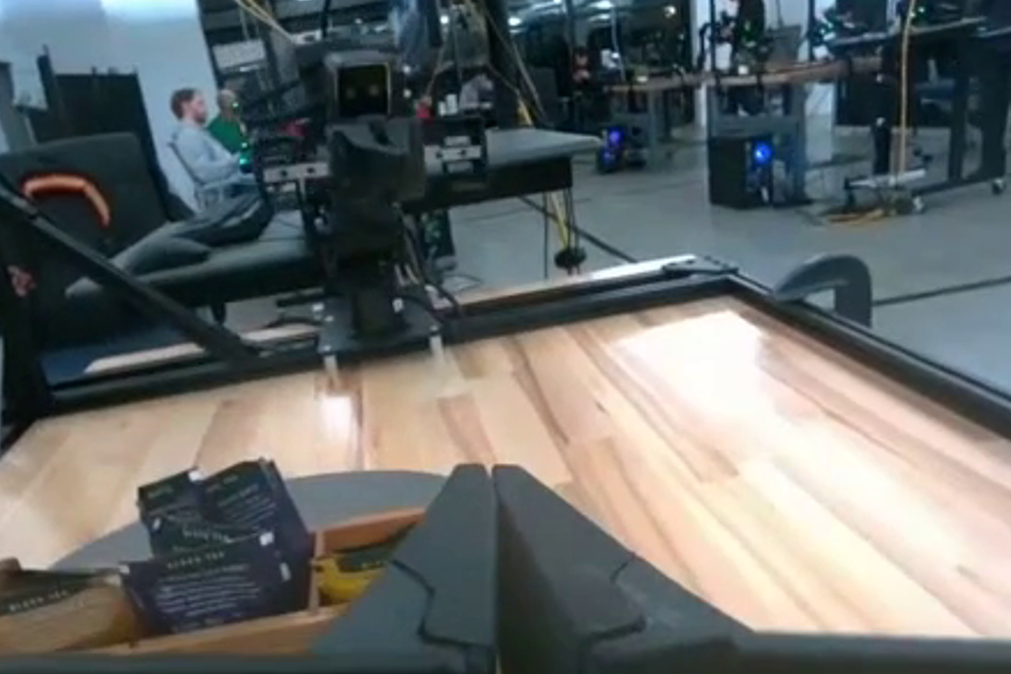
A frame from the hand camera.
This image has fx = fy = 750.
(1) distance camera the dark sachet at (x=222, y=585)
[mm]
Solution: 321 millimetres
(2) Please estimate the real-world length of the dark sachet at (x=222, y=585), taking its longest visible dimension. [mm]
Solution: 70 millimetres
